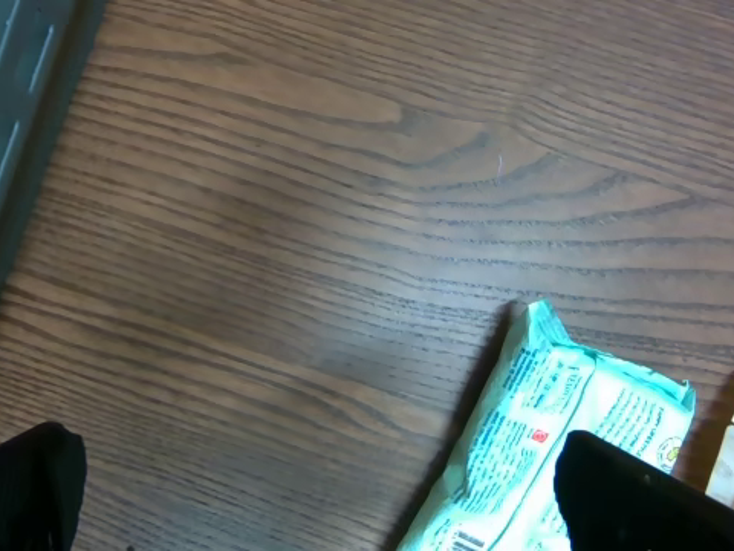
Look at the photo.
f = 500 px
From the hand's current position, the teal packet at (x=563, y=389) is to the right.
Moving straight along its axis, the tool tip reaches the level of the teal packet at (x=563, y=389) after 7.4 centimetres.
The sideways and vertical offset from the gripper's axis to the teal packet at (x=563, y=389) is 9.2 centimetres to the right and 4.5 centimetres down.
